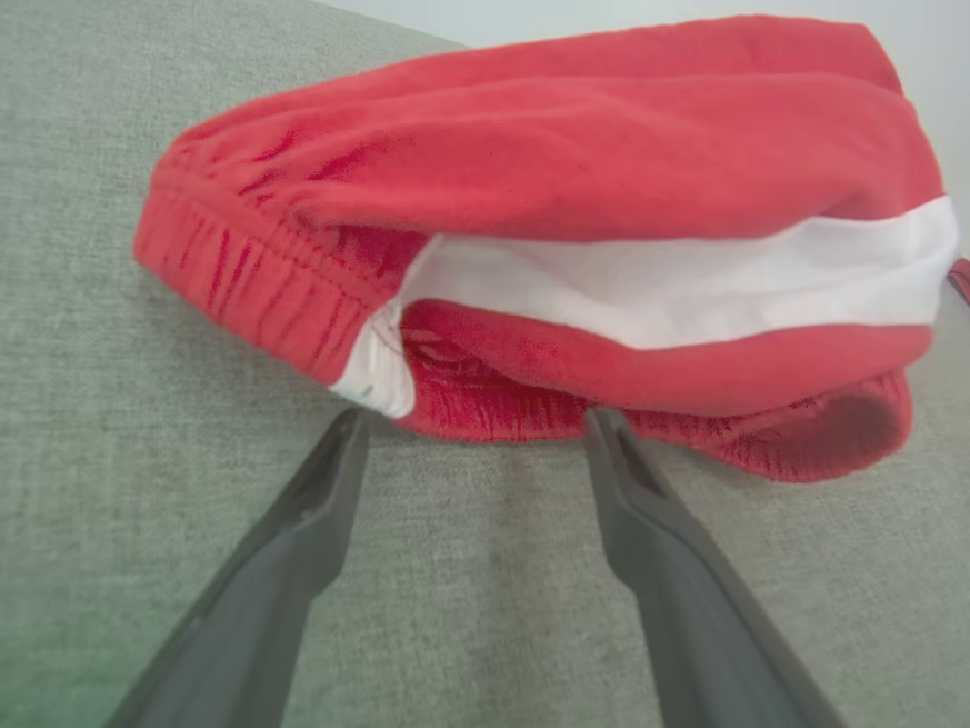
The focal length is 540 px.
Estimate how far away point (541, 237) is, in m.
0.09
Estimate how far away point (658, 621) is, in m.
0.07
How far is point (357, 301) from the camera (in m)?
0.09
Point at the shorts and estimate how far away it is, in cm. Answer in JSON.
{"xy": [559, 176], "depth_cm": 8.9}
